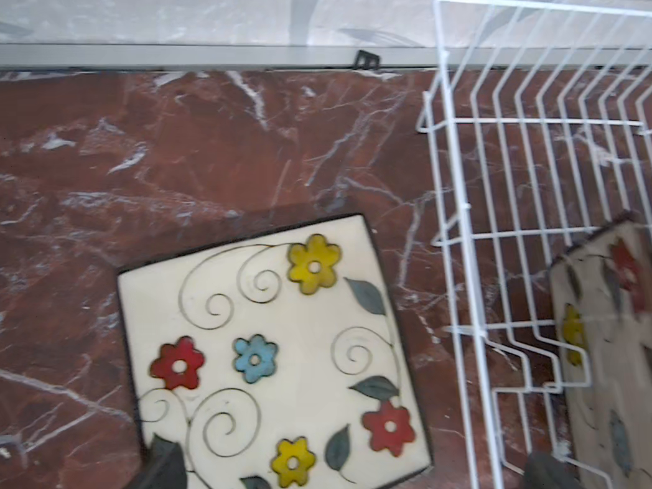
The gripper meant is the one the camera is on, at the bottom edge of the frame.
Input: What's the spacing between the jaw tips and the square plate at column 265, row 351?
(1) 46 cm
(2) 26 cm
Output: 2
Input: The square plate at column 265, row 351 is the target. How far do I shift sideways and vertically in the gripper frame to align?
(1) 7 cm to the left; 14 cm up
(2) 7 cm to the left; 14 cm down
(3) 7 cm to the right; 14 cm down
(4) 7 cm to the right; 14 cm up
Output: 2
